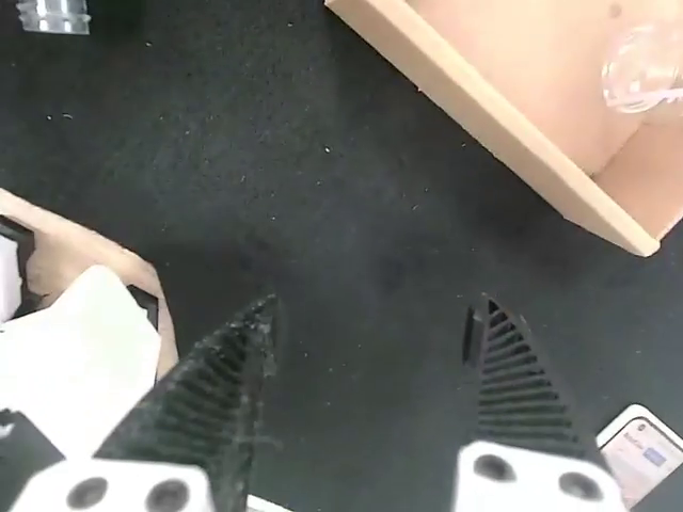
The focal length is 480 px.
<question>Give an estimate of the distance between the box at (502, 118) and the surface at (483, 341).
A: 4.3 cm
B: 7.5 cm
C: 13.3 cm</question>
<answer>B</answer>
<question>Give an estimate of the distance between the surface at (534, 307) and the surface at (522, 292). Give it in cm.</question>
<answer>1.2 cm.</answer>
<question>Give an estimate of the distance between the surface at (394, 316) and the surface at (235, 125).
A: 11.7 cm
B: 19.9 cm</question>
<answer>A</answer>
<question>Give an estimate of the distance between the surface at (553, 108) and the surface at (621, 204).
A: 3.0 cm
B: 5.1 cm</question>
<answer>B</answer>
